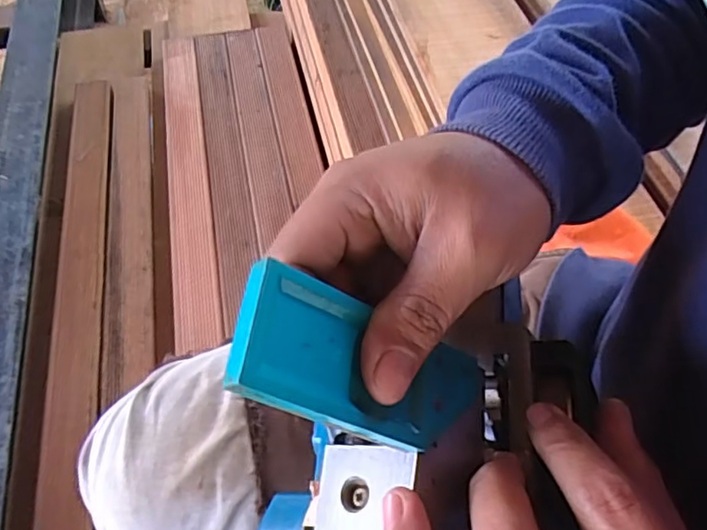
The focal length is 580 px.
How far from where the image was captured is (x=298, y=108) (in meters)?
1.179

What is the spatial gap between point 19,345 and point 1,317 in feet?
0.193

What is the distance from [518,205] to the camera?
20.3 centimetres

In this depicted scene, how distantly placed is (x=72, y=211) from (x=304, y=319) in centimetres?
95.1

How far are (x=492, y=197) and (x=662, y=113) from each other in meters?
0.153

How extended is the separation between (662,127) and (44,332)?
0.915 m

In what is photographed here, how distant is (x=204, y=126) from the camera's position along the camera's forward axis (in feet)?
3.706

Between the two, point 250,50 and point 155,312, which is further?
point 250,50

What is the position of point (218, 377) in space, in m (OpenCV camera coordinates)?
(-0.080, 0.065, 0.350)

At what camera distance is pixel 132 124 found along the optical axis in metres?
1.152

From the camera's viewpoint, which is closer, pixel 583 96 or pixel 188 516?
pixel 583 96

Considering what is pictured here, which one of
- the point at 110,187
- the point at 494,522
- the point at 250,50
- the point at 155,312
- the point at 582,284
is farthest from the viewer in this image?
the point at 250,50

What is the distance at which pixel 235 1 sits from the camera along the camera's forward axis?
1409mm

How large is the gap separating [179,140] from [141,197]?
0.478ft

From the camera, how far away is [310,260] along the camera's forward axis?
0.195 metres

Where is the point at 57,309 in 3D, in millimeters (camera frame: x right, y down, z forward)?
(-471, 66, 918)

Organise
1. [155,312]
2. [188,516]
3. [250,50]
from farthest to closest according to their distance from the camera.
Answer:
[250,50], [155,312], [188,516]

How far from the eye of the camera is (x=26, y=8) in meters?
1.317

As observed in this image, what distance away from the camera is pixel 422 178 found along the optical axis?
19.9 centimetres

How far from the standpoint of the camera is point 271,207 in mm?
1026

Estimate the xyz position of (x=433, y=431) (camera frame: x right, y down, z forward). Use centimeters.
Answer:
(2.7, 5.5, 20.4)

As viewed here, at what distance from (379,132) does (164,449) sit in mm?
704

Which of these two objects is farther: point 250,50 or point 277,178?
point 250,50
